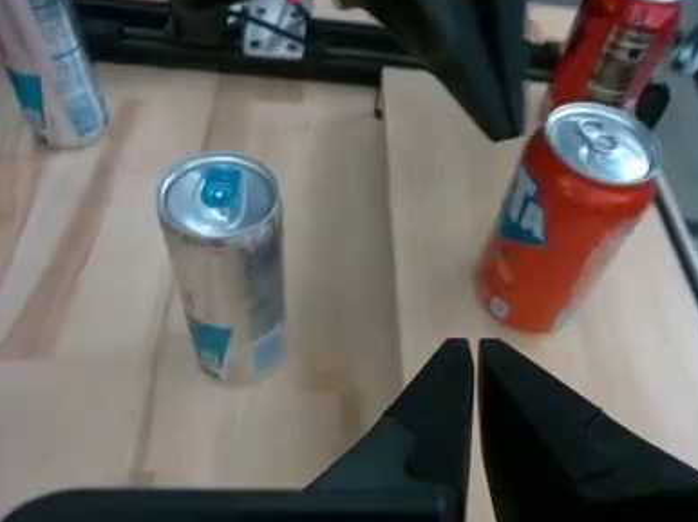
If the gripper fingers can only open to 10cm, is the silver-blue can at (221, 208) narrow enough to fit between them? yes
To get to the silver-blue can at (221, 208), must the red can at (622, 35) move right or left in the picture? left
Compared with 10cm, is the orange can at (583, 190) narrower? yes
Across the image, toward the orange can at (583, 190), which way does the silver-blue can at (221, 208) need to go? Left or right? right
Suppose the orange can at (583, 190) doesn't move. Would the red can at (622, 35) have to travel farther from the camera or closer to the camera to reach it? closer
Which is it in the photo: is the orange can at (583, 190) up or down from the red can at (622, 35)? down
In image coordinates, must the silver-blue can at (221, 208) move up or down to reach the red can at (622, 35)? up
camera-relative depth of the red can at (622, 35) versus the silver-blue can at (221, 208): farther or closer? farther
